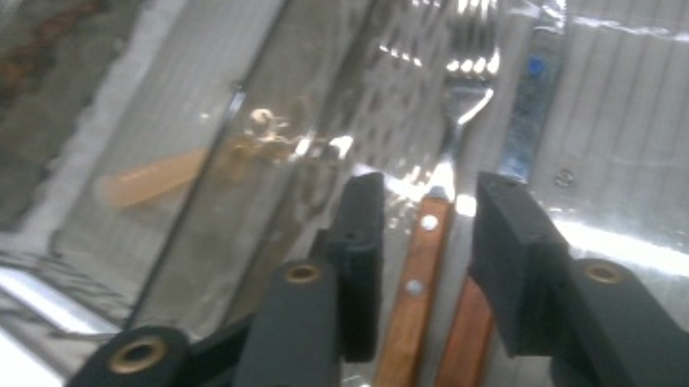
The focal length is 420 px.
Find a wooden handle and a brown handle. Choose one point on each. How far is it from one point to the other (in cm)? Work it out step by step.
Wooden handle: pixel (457, 384), depth ≈ 15.5 cm
Brown handle: pixel (394, 382), depth ≈ 16.0 cm
Gap in the image plane ≈ 2.4 cm
Depth gap = 16.0 - 15.5 = 0.5 cm
Total distance = √(gap in the image plane² + depth gap²) = √(2.4² + 0.5²) = 2.5 cm
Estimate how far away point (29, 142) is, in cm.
24.2
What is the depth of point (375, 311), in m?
0.079
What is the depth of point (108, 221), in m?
0.237
